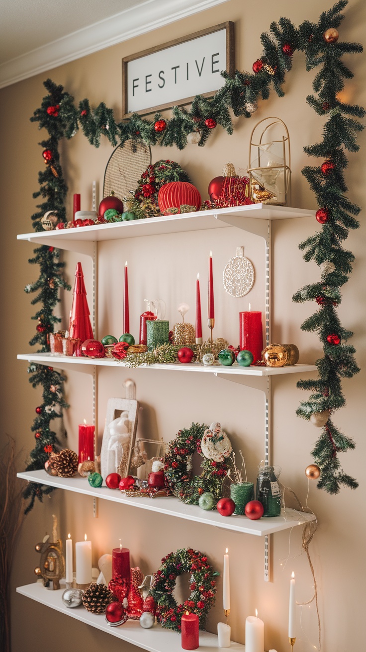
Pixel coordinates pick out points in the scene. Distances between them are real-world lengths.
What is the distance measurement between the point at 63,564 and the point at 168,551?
1.96ft

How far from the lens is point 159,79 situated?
2.38 m

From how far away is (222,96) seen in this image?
210cm

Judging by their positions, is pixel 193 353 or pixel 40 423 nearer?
pixel 193 353

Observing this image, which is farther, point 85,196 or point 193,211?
point 85,196

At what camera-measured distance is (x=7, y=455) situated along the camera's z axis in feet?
10.2

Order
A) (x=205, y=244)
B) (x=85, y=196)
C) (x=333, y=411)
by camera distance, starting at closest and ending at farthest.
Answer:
(x=333, y=411)
(x=205, y=244)
(x=85, y=196)

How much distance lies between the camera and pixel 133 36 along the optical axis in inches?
98.0

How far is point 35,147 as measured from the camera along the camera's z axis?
2943 mm

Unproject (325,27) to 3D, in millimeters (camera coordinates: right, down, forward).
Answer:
(414, -865, 1837)

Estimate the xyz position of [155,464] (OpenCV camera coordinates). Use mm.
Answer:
(-99, 496, 2268)

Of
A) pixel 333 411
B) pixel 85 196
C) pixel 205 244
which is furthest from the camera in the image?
pixel 85 196

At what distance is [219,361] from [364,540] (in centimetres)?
68

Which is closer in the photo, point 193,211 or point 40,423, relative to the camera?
point 193,211

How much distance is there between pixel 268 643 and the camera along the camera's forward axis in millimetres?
2055

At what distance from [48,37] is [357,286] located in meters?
1.75

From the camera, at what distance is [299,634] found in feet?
6.46

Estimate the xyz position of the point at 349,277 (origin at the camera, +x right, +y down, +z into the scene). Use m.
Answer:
(0.49, -0.14, 1.87)

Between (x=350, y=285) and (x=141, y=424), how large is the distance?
1.02 metres

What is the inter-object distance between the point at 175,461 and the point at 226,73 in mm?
1308

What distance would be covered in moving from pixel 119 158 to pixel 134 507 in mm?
1381

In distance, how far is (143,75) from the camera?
244 centimetres

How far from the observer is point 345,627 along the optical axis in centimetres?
187
